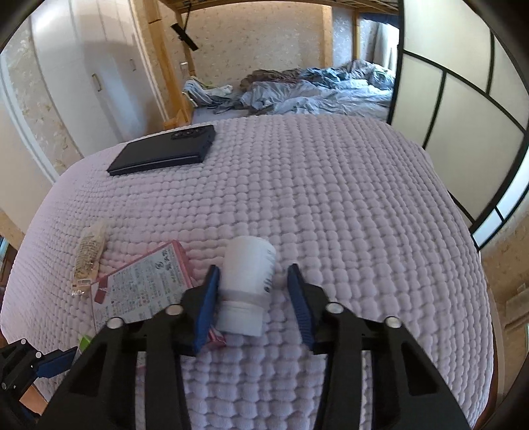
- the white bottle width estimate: 27 millimetres
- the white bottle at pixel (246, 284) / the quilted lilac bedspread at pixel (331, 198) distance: 113 millimetres
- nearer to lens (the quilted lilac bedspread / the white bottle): The white bottle
